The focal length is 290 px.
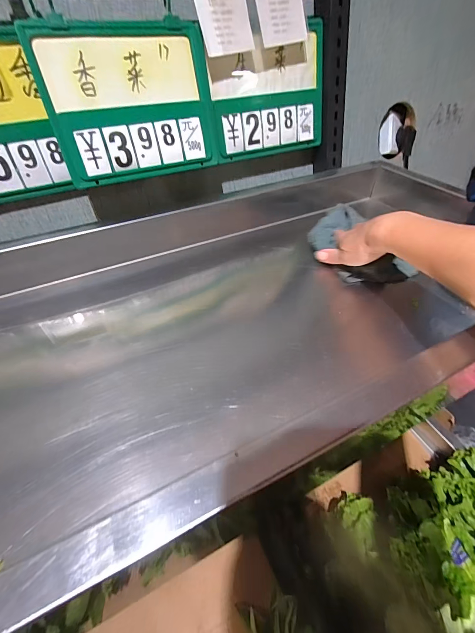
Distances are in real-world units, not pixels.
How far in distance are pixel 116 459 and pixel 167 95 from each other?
929mm

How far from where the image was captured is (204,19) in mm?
389

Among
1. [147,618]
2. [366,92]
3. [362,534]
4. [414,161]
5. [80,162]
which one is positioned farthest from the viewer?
[414,161]

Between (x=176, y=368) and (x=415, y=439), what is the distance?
720 millimetres

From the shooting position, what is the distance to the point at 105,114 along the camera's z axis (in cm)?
38.6

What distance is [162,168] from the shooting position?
43.6cm

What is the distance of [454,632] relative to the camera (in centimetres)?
42.7

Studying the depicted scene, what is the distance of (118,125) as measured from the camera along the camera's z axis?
0.39m

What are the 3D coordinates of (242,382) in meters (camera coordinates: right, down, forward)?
(0.017, 0.236, 1.057)

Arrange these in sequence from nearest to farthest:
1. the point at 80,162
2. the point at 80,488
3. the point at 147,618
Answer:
the point at 80,162 < the point at 147,618 < the point at 80,488

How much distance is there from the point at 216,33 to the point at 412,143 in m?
0.49

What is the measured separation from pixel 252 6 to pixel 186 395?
3.174ft

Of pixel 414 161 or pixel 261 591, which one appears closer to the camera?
pixel 261 591

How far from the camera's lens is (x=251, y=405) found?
3.427 ft

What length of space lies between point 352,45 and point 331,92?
0.358ft

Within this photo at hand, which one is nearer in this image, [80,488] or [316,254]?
[316,254]

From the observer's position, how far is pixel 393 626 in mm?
372

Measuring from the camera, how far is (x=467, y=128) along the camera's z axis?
2.325ft

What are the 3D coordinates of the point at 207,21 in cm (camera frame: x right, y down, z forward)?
(-4.0, -39.2, 39.1)

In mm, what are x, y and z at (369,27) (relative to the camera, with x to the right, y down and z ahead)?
(232, -509, 519)

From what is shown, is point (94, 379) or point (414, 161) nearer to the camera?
point (414, 161)

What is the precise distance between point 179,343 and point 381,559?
780 mm

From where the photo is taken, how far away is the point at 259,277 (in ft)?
2.55
